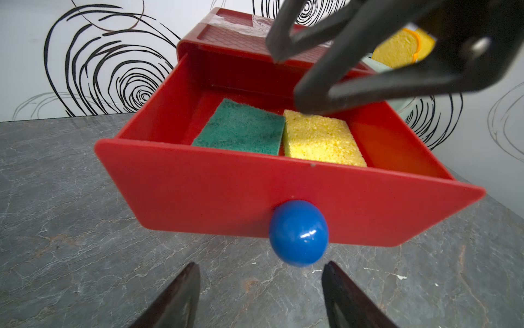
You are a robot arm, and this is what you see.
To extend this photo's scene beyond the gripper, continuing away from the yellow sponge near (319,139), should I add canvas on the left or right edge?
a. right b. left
b. left
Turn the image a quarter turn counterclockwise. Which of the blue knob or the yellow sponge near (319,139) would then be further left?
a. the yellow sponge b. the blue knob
a. the yellow sponge
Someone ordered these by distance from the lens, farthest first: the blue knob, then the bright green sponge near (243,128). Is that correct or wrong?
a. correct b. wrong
b. wrong
